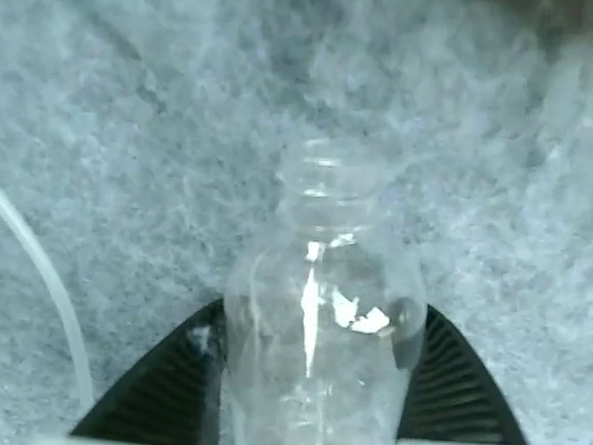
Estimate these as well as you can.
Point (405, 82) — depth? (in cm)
9.1 centimetres

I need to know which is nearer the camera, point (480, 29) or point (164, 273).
point (480, 29)

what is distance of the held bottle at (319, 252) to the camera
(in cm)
10.3 centimetres

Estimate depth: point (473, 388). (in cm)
9.0 centimetres

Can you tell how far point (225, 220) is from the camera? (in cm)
10.8 centimetres

